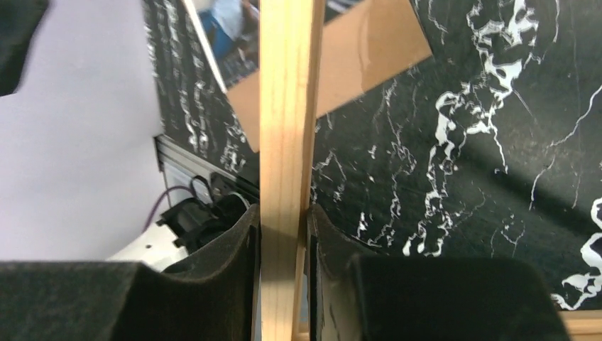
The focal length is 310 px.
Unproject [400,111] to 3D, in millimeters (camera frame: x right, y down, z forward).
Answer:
(104, -66, 323)

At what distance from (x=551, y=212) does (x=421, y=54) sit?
0.598ft

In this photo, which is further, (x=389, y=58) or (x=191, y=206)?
(x=191, y=206)

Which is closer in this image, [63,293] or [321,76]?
[63,293]

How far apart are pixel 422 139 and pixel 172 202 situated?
2.205 feet

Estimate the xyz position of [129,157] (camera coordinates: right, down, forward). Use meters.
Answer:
(-0.386, -0.037, 0.687)

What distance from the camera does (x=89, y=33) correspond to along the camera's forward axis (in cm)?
54.2

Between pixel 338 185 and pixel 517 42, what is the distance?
0.24 meters

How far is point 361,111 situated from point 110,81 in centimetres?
51.9

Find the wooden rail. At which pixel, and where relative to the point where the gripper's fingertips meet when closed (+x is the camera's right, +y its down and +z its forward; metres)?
(284, 128), offset (0.002, -0.032, -0.048)

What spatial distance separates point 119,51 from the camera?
0.59 meters

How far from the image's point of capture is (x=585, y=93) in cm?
22.8

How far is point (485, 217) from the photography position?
305 millimetres

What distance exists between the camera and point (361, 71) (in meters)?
0.33

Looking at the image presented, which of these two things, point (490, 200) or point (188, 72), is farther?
point (188, 72)

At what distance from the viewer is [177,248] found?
0.44 meters

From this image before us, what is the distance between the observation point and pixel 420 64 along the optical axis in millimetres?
294

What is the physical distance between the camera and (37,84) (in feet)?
1.69
